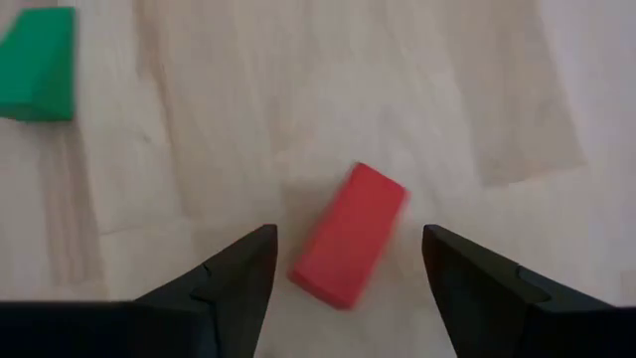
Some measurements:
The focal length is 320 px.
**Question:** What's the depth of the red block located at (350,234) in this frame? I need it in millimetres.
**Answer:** 134 millimetres

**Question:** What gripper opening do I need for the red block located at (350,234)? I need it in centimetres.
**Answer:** 3.0 centimetres

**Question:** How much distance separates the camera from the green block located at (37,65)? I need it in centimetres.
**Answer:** 15.1 centimetres

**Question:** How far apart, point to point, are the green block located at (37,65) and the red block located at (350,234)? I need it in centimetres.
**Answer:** 16.5 centimetres

